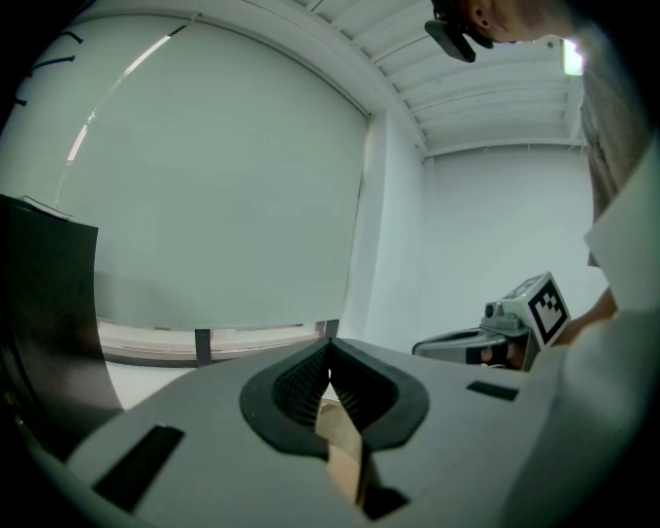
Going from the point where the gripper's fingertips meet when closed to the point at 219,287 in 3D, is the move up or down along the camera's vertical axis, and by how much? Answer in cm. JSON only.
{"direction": "down", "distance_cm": 5.3}

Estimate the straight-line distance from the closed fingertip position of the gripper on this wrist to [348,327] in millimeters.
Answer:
1102

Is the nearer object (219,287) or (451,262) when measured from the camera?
(219,287)

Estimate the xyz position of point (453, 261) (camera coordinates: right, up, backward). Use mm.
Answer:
(1371, 26, -1484)

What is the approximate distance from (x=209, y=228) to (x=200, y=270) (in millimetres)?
188

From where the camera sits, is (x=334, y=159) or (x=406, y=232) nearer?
(x=334, y=159)

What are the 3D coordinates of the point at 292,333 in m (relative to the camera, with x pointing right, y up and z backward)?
(-0.325, -0.592, -1.233)

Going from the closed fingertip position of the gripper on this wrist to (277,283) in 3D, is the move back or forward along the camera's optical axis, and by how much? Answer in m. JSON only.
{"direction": "forward", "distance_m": 0.696}

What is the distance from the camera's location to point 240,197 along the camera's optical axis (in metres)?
0.640

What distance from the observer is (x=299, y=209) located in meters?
0.851

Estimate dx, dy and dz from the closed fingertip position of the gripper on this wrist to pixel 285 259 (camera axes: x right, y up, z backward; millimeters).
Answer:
(-255, 77, -714)

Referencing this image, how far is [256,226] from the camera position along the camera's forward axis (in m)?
0.707

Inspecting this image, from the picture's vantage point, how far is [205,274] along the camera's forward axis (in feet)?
1.884

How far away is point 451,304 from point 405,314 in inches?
22.02

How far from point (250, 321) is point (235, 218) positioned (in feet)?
1.677

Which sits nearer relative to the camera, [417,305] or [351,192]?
[351,192]

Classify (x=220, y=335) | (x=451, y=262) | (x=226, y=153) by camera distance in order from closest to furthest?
1. (x=226, y=153)
2. (x=220, y=335)
3. (x=451, y=262)

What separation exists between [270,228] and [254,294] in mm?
345

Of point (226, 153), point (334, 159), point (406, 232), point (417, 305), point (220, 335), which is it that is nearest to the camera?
point (226, 153)

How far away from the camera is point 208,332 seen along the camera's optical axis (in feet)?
2.014

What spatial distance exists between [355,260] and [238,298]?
810mm

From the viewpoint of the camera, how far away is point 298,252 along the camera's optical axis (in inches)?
34.38

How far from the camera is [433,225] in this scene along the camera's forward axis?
1658 mm

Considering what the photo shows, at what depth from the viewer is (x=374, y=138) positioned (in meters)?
1.152

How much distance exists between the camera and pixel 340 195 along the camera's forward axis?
3.430 ft

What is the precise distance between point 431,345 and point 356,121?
65.69 inches

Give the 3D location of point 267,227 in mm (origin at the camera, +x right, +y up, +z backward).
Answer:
(-319, 184, -745)
